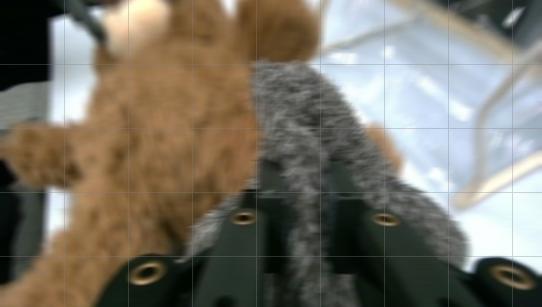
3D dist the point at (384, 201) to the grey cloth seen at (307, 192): 2.9 cm.
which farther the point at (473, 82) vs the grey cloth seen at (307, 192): The point at (473, 82).
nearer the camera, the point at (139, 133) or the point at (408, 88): The point at (139, 133).
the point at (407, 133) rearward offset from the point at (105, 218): 13.2 cm.
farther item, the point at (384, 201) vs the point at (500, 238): The point at (500, 238).
